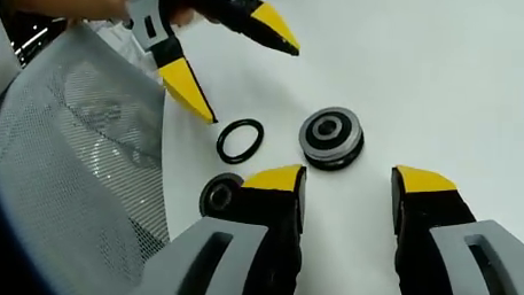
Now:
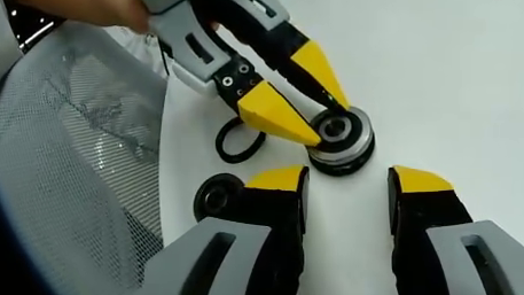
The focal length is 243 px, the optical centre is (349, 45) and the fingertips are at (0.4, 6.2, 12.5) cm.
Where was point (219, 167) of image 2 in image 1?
[221, 168]
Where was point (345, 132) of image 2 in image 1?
[336, 131]
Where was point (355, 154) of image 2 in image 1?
[346, 151]
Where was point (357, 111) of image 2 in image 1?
[346, 112]
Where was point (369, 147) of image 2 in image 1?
[359, 144]
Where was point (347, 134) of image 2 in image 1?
[338, 133]
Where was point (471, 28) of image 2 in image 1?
[458, 30]
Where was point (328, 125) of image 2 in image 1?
[321, 125]
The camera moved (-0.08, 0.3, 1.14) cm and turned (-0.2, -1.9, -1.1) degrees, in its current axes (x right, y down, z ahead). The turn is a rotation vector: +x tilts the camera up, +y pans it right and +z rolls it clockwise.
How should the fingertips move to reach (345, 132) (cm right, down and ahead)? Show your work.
In image 1: (336, 131)
Lens distortion: small
Without the rotation = (336, 131) rotated by (0.2, 1.9, 1.1) degrees = (342, 130)
Shift in x = 342 − 345 = -3 px, too small to triangulate
Estimated depth ≈ 13.3 cm
Right of the camera ≈ -0.2 cm
Down from the camera ≈ 5.0 cm
From the fingertips = (right, down, depth) − fingertips = (-0.2, 5.0, 13.3) − (0.4, 6.2, 12.5) = (-0.6, -1.2, 0.8) cm
Is that point where the fingertips would close? maybe
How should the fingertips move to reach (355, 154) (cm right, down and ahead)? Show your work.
In image 1: (346, 151)
Lens distortion: small
Without the rotation = (346, 151) rotated by (0.2, 1.9, 1.1) degrees = (352, 150)
Shift in y = 150 − 154 = -4 px, too small to triangulate
Estimated depth ≈ 12.5 cm
Right of the camera ≈ 0.3 cm
Down from the camera ≈ 6.0 cm
From the fingertips = (right, down, depth) − fingertips = (0.3, 6.0, 12.5) − (0.4, 6.2, 12.5) = (-0.1, -0.2, 0.0) cm
Is that point where the fingertips would close? yes
